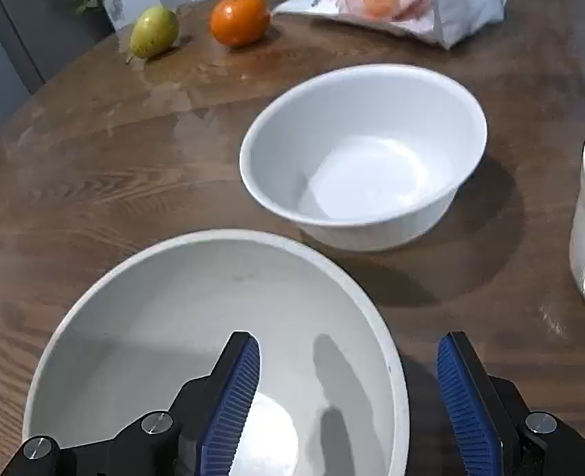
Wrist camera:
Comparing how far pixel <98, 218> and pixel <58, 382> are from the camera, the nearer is pixel <58, 382>.
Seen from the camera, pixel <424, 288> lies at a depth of 18.3cm.
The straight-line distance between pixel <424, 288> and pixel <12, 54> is 130.7cm.
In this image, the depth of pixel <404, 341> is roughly 17.1cm.
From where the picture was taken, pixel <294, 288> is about 14.9cm away.
